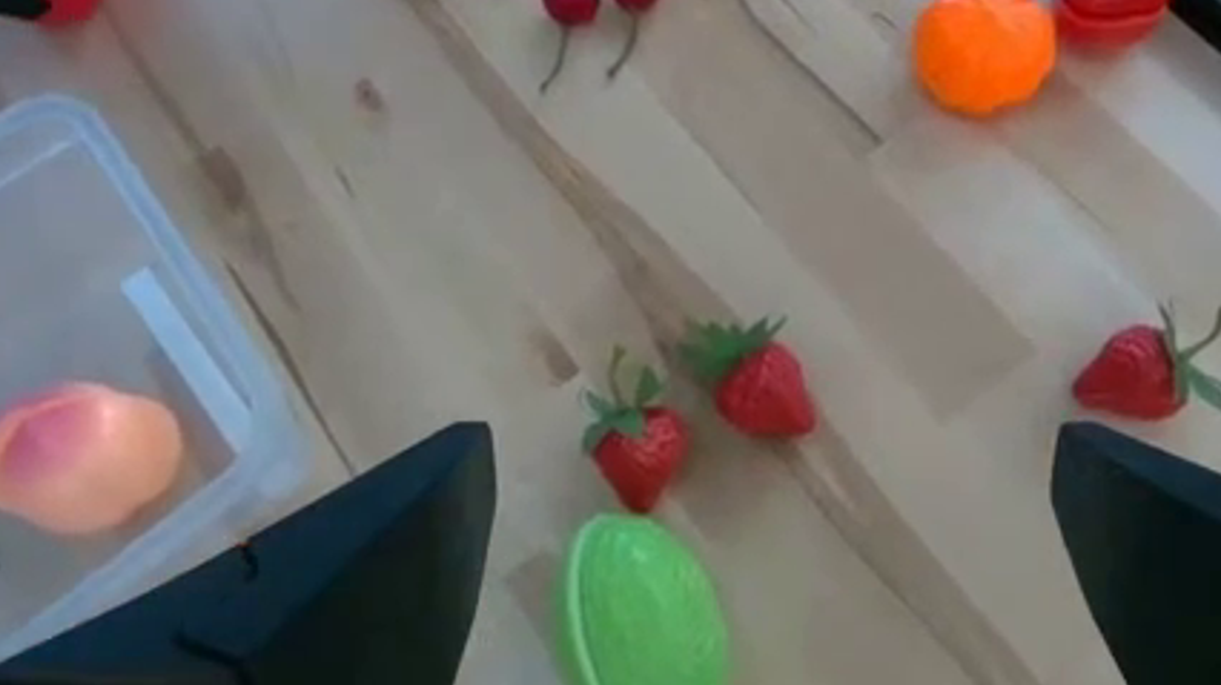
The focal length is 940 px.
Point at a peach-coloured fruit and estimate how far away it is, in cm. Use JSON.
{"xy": [75, 460], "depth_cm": 29.5}
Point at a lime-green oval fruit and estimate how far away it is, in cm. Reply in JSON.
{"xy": [643, 631], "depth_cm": 26.6}
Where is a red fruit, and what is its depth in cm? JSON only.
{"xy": [1139, 379], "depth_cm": 29.9}
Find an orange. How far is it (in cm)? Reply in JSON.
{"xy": [987, 24], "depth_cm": 33.5}
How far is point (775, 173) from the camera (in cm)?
36.0
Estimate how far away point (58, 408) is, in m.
0.301
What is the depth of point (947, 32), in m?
0.343
